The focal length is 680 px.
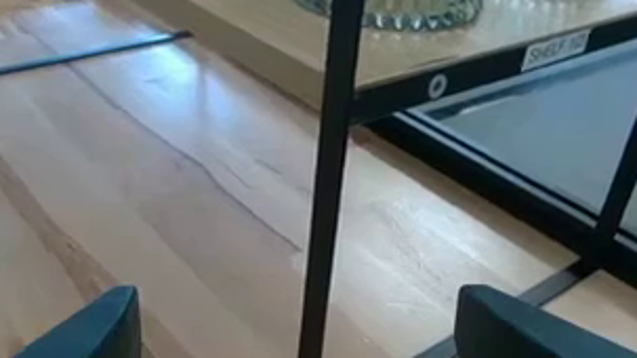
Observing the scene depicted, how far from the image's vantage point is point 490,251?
1.244 feet

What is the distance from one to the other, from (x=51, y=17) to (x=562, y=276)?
0.497 meters

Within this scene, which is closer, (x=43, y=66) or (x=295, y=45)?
(x=295, y=45)

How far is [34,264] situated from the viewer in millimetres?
331

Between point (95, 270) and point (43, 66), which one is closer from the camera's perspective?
point (95, 270)

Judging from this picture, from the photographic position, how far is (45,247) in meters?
0.343

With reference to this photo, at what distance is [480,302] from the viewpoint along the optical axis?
102 mm

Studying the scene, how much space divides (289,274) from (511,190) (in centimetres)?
15.1

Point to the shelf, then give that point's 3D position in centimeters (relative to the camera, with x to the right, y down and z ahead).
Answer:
(312, 327), at (-0.3, 5.0, 22.8)

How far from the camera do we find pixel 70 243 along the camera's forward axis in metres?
0.349

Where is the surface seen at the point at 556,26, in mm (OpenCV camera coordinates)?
(80, -52, 244)

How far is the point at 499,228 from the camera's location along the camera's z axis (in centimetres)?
40.0

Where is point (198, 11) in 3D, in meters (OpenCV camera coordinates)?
(-0.042, -0.057, 0.235)

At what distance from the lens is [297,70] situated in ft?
0.660

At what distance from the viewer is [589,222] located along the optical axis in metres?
0.387

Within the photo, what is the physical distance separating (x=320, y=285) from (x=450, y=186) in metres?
0.231

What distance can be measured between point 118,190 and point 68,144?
2.63 inches

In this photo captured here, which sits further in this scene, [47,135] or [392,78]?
[47,135]
